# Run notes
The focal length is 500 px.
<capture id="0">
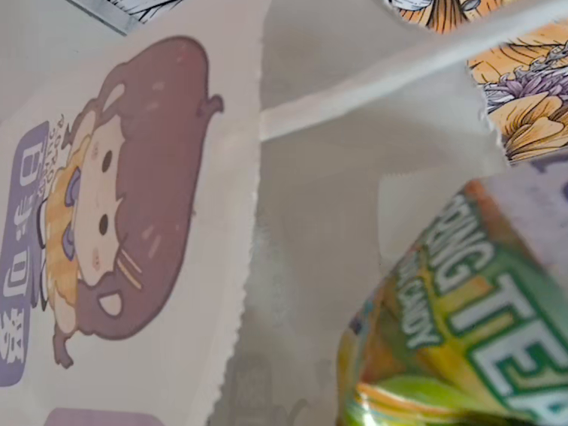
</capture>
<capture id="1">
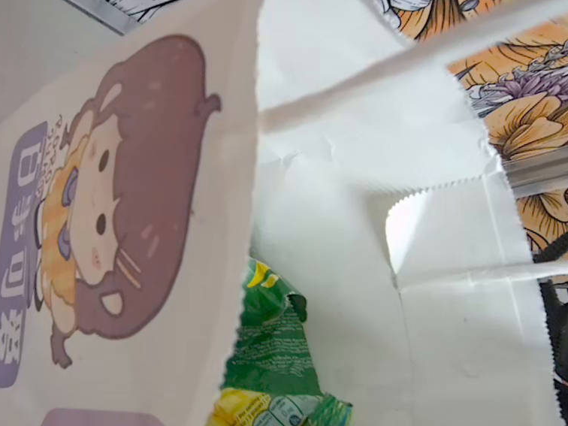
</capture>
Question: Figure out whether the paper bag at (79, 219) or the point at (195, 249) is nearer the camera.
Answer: The point at (195, 249).

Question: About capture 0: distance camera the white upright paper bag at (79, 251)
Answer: Approx. 121 mm.

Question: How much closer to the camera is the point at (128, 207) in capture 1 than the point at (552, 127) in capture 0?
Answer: 637 mm.

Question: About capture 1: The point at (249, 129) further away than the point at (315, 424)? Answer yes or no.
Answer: No.

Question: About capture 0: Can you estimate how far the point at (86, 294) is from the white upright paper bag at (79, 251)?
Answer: Approx. 12 mm.

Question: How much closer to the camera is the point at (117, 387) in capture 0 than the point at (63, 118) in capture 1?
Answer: 47 mm.

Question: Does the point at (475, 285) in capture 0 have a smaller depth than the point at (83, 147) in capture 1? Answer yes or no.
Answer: Yes.

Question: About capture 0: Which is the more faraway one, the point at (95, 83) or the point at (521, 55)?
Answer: The point at (521, 55).

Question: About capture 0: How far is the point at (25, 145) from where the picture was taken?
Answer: Approx. 164 mm.

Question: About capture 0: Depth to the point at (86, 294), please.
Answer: Approx. 116 mm.

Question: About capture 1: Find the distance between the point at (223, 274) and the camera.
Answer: Approx. 91 mm.

